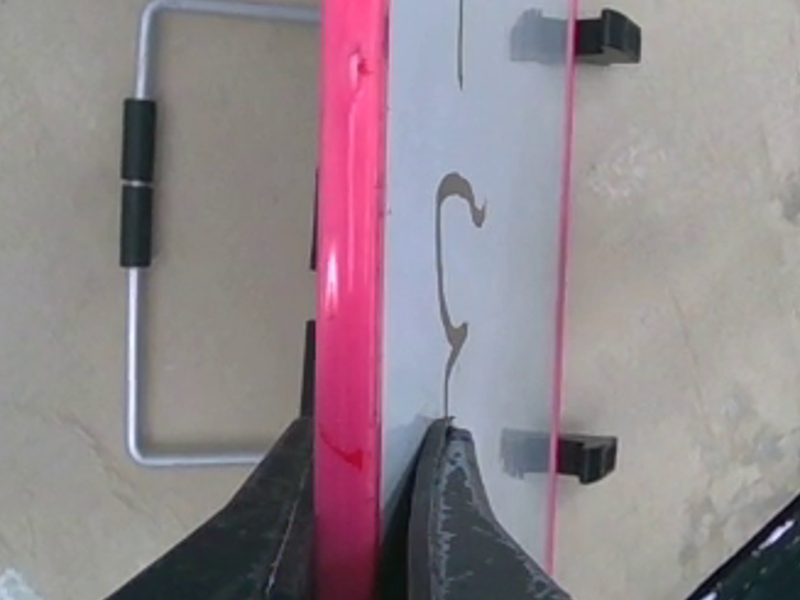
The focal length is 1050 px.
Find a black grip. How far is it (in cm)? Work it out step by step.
Pixel: (135, 157)
Opposite edges: (135, 268), (139, 99)
Apparent size = sqrt((139 - 135)^2 + (268 - 99)^2) = 169 px
Real size ≈ 5.4 cm
Depth = focal length * real size / apparent size = 1050 * 5.4 / 169 = 33.6 cm
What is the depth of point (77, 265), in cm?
33.8
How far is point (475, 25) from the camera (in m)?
0.16
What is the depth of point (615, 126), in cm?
39.7
